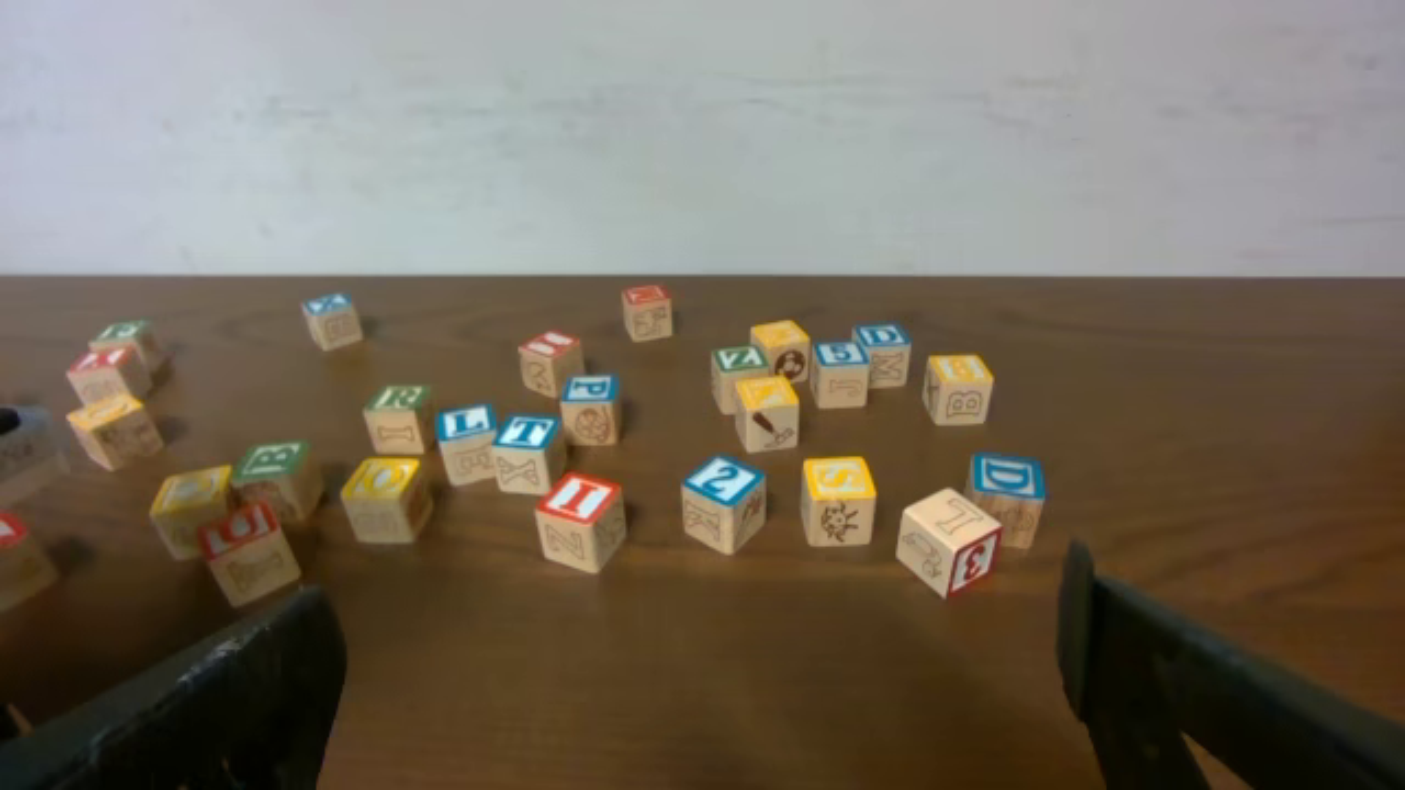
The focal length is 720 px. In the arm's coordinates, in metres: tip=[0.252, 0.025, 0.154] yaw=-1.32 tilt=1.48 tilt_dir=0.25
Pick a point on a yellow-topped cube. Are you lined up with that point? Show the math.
Yellow-topped cube: pixel (192, 503)
Spot straight below the gripper: below the picture
Offset right in the picture: about -0.243 m
Offset up in the picture: about 0.193 m
Picture right, in the arm's axes = (cos(yaw), sin(yaw)) = (cos(-1.32), sin(-1.32)) = (0.248, -0.969)
Picture up, in the arm's axes = (-sin(yaw), cos(yaw)) = (0.969, 0.248)
Move = offset right * picture right + offset up * picture up = -0.243 * (0.248, -0.969) + 0.193 * (0.969, 0.248) = (0.127, 0.283) m
Target = tip + move = (0.252, 0.025) + (0.127, 0.283) = (0.379, 0.308) m
Distance to move = sqrt(0.127^2 + 0.283^2) = 0.310 m
Lined up (within 0.02 m)? 0.310 >= 0.02, so no
